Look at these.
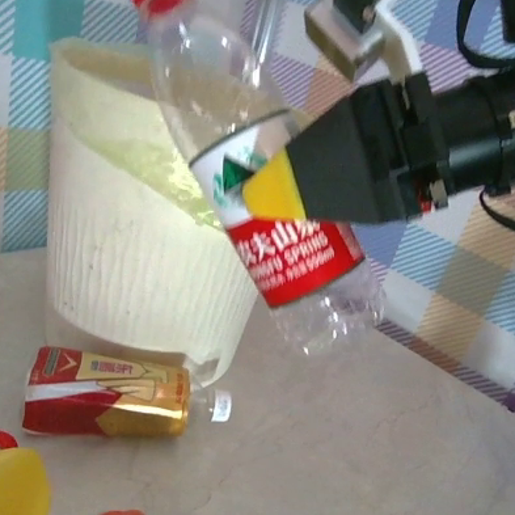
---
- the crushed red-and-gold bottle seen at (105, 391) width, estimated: 6.7 cm.
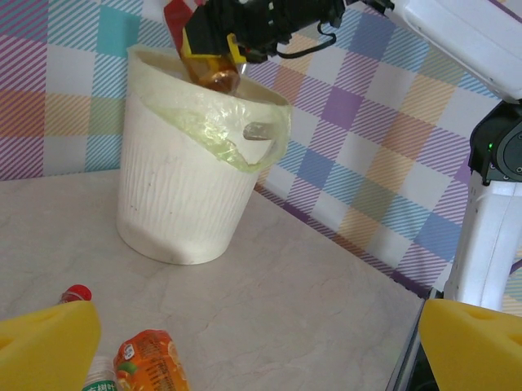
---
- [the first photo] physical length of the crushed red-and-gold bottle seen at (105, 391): 17.9 cm.
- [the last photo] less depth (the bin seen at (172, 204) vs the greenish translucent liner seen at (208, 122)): The greenish translucent liner.
